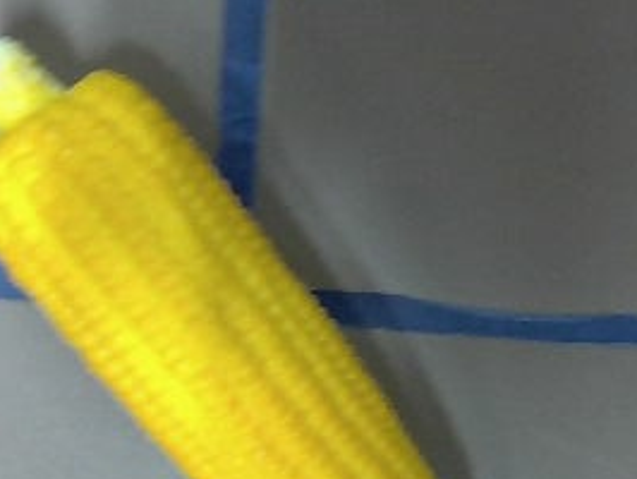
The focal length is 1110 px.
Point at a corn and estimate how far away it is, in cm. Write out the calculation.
Pixel: (226, 372)
Endpoints: (159, 443), (322, 306)
Apparent span = √((322 - 159)² + (443 - 306)²) = 213 px
True span ≈ 5.0 cm
Depth = focal length · true span / apparent span = 1110 · 5.0 / 213 = 26.1 cm
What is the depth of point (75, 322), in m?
0.252
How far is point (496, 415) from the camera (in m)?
0.300
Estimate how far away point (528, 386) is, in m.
0.298
